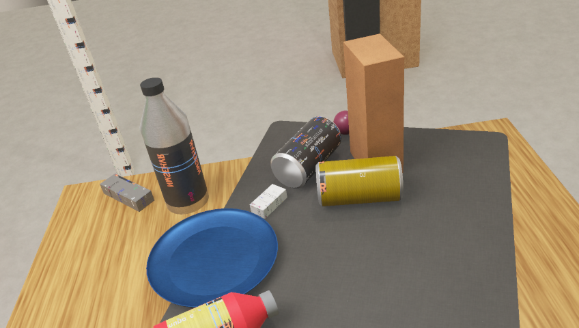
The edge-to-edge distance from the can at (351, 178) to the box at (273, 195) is 5cm.
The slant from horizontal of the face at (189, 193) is 90°.
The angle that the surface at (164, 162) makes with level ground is 90°.
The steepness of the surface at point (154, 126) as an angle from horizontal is 63°.
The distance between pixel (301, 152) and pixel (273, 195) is 8cm.
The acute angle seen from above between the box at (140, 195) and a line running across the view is 37°.
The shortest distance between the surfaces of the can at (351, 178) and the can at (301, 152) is 1cm.
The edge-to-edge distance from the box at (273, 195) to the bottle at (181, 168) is 8cm.
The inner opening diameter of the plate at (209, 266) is 18cm.
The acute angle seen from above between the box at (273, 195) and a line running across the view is 53°.
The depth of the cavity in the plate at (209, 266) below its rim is 1cm.
